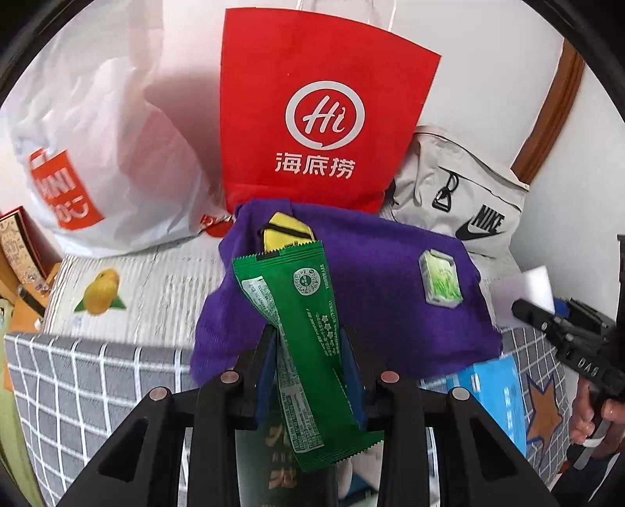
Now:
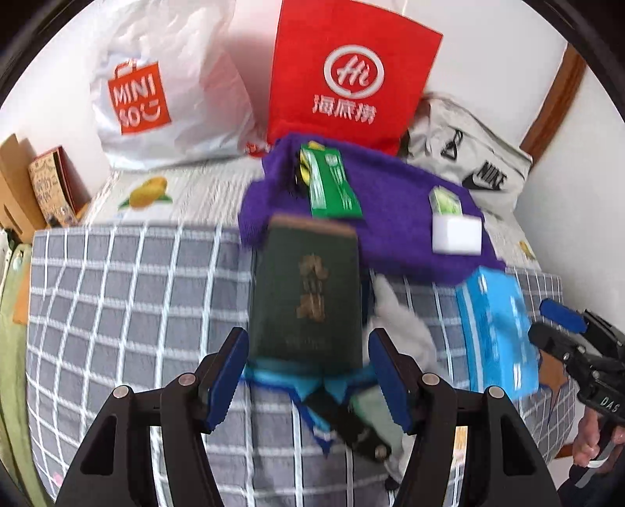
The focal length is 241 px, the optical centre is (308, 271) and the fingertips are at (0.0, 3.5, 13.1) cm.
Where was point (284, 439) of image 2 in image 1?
out of view
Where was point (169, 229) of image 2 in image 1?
[127, 354]
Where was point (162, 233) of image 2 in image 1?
[120, 360]
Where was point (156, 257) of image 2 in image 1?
[120, 390]
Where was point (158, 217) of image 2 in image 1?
[114, 333]
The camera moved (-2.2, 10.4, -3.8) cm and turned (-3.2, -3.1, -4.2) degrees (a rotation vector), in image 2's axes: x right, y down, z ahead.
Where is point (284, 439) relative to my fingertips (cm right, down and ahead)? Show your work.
In image 1: out of view, so can't triangulate
Depth ≈ 15.9 cm
Right of the camera ≈ -1.9 cm
Down from the camera ≈ 13.7 cm
Offset = (right, down, depth) - fingertips = (-1.9, 13.7, 15.9) - (0.0, 3.5, 13.1) = (-1.9, 10.2, 2.8) cm
Between the fingers? no
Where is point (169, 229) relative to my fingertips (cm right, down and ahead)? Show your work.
In image 1: (127, 354)
Lens distortion: too large to triangulate
Depth ≈ 21.8 cm
Right of the camera ≈ -14.5 cm
Down from the camera ≈ -4.4 cm
Offset = (right, down, depth) - fingertips = (-14.5, -4.4, 21.8) - (0.0, 3.5, 13.1) = (-14.5, -7.9, 8.7) cm
Between the fingers? no
